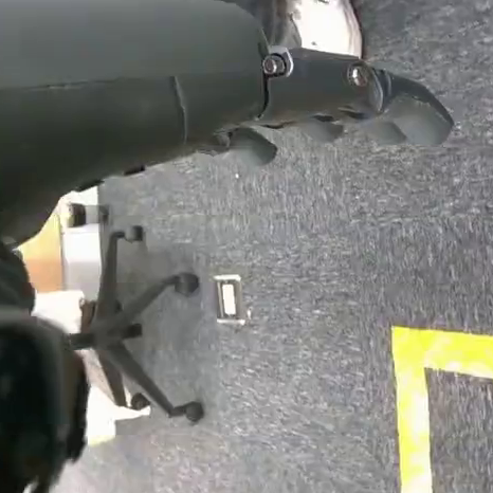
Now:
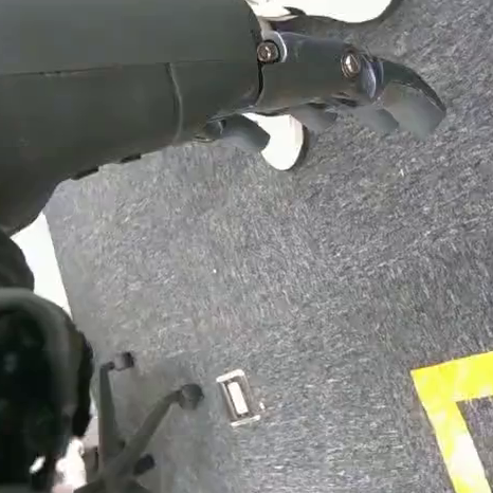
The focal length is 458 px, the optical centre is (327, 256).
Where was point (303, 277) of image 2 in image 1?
[318, 208]
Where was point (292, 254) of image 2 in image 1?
[314, 182]
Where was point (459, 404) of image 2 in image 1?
[426, 370]
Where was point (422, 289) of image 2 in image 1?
[427, 256]
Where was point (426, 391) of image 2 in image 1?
[400, 349]
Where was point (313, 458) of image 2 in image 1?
[282, 373]
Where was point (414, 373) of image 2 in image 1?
[394, 330]
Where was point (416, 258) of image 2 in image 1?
[430, 225]
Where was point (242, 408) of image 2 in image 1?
[231, 310]
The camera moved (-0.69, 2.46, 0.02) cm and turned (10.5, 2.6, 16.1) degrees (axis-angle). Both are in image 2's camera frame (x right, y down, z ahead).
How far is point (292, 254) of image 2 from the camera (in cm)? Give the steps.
Same point in image 1: (314, 182)
Lens distortion: small
Corrected for the turn = (314, 182) rotated by (-10.5, -2.6, -16.1) degrees = (285, 275)
Shift in y = 275 - 254 = 21 px
Pixels from centre = 275 - 256 = 19 px
Depth = (focal length × move down - pixels from centre × move ahead) / shift = (458 × 2.46 - 19 × 0.02) / 21 = (1126.68 - 0.38) / 21 = 1126.3 / 21 = 53.6 cm
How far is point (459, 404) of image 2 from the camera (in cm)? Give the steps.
Same point in image 1: (426, 370)
Lens distortion: small
Corrected for the turn = (426, 370) rotated by (-10.5, -2.6, -16.1) degrees = (451, 430)
Shift in y = 430 - 404 = 26 px
Pixels from centre = 430 - 256 = 174 px
Depth = (focal length × move down - pixels from centre × move ahead) / shift = (458 × 2.46 - 174 × 0.02) / 26 = (1126.68 - 3.48) / 26 = 1123.2 / 26 = 43.2 cm
